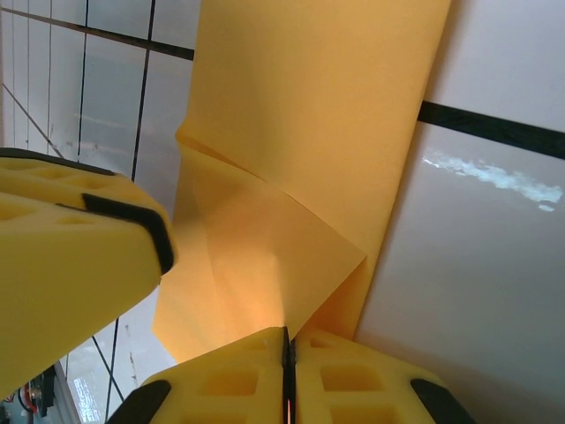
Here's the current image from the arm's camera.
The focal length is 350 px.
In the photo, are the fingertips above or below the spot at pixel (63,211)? The fingertips appear below the spot at pixel (63,211) in the photo.
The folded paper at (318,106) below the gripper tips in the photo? No.
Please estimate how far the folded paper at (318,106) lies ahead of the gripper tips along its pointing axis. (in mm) Looks like 23 mm.
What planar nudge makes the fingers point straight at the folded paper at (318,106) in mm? Move 7 mm to the right and 58 mm up to align with the folded paper at (318,106).
